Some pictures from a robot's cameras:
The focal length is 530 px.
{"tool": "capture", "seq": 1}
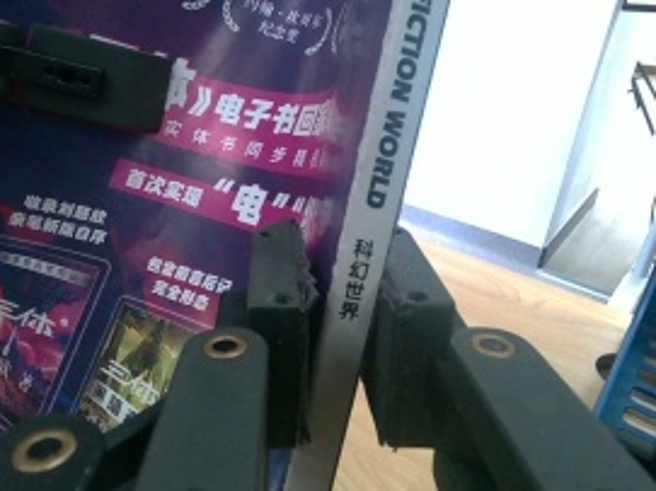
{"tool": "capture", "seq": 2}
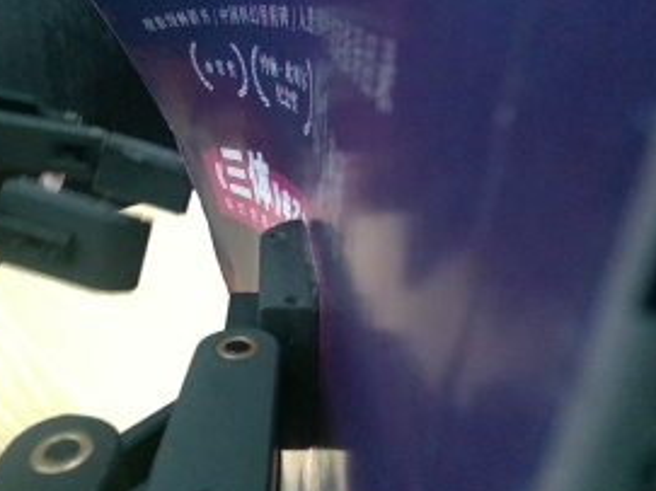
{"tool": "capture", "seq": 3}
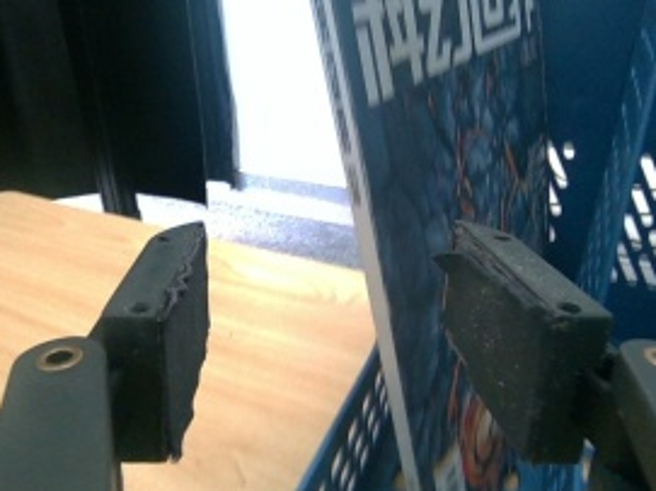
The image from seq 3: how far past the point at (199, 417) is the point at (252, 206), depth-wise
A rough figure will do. 1682 millimeters
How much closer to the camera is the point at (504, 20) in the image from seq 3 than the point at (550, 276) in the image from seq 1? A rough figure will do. 1501 millimeters
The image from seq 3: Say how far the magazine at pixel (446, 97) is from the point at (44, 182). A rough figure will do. 1567 millimeters
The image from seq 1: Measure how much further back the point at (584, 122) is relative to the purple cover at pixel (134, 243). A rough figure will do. 1494 millimeters
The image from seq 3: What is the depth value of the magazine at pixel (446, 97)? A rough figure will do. 199 millimeters
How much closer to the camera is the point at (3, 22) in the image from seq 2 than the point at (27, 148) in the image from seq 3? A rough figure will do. 392 millimeters
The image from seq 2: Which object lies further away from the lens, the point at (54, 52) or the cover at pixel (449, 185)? the point at (54, 52)
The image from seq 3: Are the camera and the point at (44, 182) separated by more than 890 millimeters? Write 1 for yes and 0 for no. 1
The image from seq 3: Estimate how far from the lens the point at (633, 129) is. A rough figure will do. 226 millimeters
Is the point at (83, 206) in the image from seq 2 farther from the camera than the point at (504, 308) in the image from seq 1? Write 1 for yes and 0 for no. 0
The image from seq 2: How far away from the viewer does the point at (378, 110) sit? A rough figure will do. 64 millimeters
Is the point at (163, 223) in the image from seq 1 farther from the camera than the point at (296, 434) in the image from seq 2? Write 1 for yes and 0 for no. 1
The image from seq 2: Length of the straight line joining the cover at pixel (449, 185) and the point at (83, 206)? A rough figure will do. 114 millimeters
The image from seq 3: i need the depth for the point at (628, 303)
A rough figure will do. 351 millimeters
